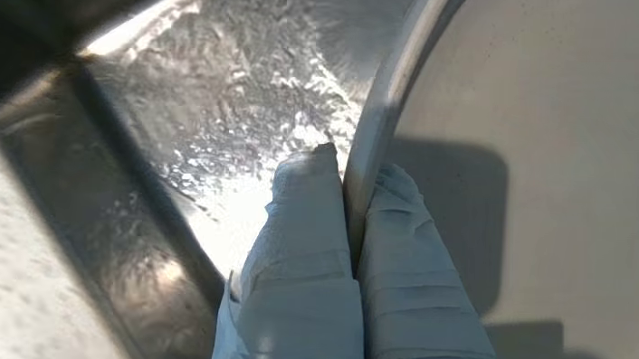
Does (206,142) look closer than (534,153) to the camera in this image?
No

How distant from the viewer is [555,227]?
0.547ft

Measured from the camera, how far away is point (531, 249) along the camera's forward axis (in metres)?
0.16

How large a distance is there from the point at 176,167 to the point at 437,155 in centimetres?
30.9

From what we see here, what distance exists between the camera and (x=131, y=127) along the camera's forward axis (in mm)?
417

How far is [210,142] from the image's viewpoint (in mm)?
424

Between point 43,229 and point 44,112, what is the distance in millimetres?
232

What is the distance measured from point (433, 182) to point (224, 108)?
30.7 centimetres

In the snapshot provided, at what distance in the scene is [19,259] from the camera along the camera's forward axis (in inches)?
7.74

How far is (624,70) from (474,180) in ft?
0.18

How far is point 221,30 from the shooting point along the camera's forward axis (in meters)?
0.43

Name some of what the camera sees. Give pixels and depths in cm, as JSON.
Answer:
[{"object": "cream-white plate", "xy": [623, 127], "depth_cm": 16.9}]

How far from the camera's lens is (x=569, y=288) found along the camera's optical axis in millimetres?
174

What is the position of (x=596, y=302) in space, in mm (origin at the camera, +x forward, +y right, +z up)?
(179, 84, -38)

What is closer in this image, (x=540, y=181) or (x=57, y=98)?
(x=540, y=181)

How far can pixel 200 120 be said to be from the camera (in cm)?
42.5

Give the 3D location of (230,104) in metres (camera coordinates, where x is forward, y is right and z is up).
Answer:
(0.427, -0.066, 0.055)
